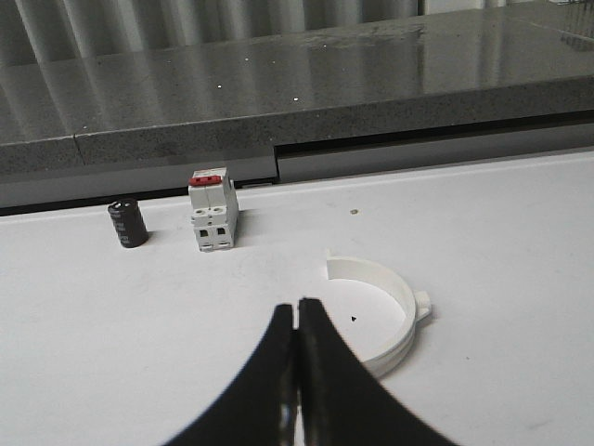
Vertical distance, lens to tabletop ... 260 mm
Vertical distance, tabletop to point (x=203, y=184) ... 70 mm
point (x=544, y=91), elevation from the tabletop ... 83 mm
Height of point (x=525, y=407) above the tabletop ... 0 mm
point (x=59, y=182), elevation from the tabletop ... 41 mm
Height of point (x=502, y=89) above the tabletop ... 92 mm
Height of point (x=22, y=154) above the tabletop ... 87 mm
